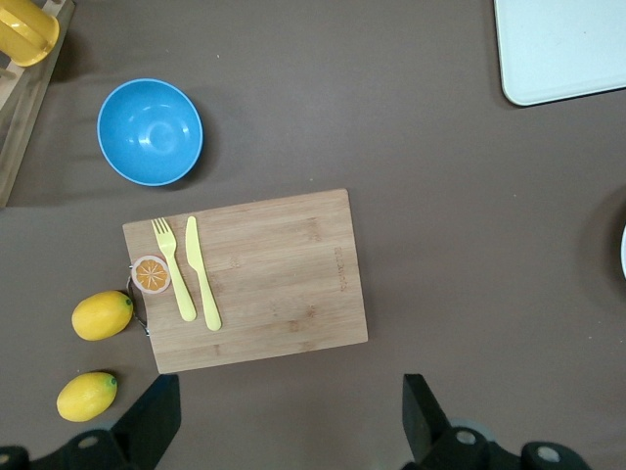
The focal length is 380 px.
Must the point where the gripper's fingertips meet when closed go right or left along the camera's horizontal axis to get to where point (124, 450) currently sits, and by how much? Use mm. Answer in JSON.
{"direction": "left", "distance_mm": 45}

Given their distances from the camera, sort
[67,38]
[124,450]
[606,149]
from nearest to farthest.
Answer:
[124,450], [67,38], [606,149]

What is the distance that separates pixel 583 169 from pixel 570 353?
296mm

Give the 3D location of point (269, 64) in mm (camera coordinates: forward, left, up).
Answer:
(528, 65, 245)

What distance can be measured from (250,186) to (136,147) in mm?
164

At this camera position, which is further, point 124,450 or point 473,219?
point 473,219

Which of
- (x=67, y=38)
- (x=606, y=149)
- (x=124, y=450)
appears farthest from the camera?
(x=606, y=149)

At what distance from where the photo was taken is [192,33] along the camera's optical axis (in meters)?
0.52

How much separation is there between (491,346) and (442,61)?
1.453 feet

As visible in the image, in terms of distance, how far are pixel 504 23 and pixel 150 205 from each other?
0.57 m

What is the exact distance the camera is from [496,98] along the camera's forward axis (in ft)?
1.79

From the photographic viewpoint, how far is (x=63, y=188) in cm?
54.5

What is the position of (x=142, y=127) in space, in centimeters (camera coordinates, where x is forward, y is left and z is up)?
(52.1, 24.0, 15.4)

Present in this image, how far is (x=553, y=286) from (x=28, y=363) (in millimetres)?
831

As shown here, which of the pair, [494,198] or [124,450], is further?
[494,198]

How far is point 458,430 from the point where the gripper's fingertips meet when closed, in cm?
7.6

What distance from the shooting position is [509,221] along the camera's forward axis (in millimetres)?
576

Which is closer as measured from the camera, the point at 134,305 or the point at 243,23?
the point at 243,23

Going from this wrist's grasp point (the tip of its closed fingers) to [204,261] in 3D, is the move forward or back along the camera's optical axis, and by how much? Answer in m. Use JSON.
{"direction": "forward", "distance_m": 0.391}

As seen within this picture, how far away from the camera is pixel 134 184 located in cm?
54.8

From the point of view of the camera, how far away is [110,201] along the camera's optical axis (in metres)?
0.55

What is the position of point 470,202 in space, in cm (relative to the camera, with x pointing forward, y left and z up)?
(56.9, -23.3, 5.6)

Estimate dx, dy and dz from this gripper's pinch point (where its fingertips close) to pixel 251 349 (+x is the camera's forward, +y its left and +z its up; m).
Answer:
(0.416, 0.088, -0.106)

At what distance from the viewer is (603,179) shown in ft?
1.87

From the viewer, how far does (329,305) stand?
1.880ft

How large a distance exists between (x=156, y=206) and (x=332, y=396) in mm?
402

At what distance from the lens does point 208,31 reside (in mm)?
519
